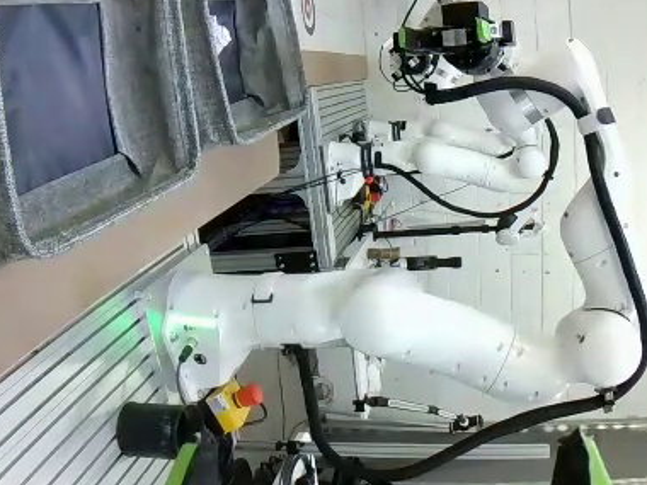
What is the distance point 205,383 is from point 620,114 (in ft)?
10.208

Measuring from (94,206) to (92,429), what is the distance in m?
0.370

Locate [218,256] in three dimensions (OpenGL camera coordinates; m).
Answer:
(-0.371, -0.046, -2.166)

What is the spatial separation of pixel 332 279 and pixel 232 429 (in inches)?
13.43

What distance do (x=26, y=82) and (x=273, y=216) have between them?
6.177 ft

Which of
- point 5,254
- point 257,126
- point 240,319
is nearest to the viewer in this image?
point 5,254

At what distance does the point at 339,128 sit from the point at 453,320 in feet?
5.011

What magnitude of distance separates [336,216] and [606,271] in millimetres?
1442

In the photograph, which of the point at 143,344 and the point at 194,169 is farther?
the point at 143,344

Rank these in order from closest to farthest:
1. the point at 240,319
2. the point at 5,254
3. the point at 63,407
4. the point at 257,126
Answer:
the point at 5,254 → the point at 63,407 → the point at 257,126 → the point at 240,319

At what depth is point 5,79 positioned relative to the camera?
431 millimetres

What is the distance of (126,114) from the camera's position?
0.595 m

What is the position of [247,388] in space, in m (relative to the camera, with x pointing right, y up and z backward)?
(-0.133, -0.253, -1.046)

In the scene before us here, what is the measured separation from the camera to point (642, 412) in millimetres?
3769

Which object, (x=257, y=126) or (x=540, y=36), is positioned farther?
(x=540, y=36)

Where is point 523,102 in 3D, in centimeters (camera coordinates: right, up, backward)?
(29.0, 20.8, -85.6)

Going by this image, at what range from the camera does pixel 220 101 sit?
2.219ft

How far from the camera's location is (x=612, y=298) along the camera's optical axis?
75.5 centimetres

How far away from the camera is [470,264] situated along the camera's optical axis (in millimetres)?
3713

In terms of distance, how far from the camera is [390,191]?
2.964 metres

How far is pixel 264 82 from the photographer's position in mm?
929

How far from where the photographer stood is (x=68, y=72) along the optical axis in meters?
0.515

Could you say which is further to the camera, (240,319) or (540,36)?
(540,36)
